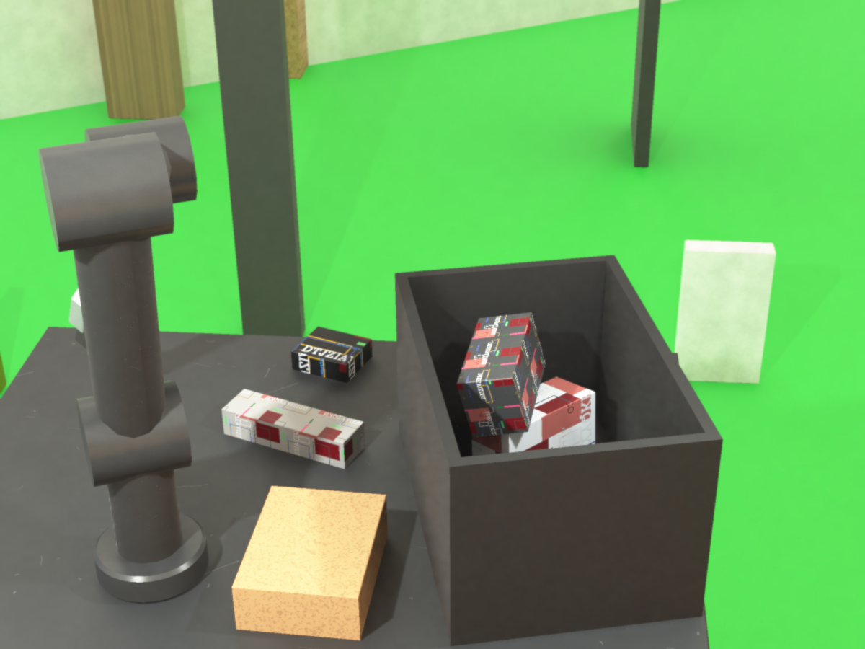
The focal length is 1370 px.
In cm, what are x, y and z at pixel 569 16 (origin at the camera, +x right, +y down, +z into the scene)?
(53.6, -120.0, 536.7)

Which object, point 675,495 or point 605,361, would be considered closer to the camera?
point 675,495

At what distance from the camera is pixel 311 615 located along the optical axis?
1.366 m

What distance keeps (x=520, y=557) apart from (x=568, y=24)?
167.35 inches

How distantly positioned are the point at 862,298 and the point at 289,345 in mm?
2023

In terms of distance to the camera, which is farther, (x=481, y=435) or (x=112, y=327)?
(x=481, y=435)

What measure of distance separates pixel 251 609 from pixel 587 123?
3288 mm

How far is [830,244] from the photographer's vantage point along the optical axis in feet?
12.136

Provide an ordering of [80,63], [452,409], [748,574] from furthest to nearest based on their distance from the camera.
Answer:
[80,63]
[748,574]
[452,409]

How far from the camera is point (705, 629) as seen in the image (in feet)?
4.541

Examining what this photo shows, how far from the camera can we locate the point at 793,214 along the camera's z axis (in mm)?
3858

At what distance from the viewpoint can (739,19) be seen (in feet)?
17.578

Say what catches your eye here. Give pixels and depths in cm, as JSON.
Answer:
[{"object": "box", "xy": [502, 375], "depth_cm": 144.6}]

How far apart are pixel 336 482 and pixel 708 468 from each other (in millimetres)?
480

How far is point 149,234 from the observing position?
46.40 inches

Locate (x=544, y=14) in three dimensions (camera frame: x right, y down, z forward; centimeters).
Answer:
(43.3, -119.6, 531.0)

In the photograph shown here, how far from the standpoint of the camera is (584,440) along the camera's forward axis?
1.572 metres

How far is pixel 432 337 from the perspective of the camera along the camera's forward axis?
5.302 feet
